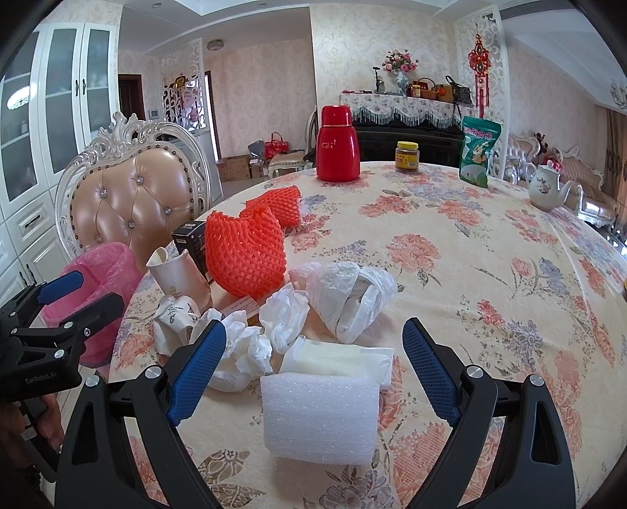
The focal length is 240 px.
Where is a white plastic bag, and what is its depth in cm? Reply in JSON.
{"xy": [284, 311], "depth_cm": 21.2}
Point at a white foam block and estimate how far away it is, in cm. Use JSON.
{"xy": [316, 419], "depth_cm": 11.2}
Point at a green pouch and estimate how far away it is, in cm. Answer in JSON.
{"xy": [482, 133], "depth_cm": 59.4}
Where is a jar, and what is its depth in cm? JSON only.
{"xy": [408, 156], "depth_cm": 74.2}
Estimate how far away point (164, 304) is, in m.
0.217
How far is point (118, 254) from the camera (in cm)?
38.6
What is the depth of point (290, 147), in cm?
373.8
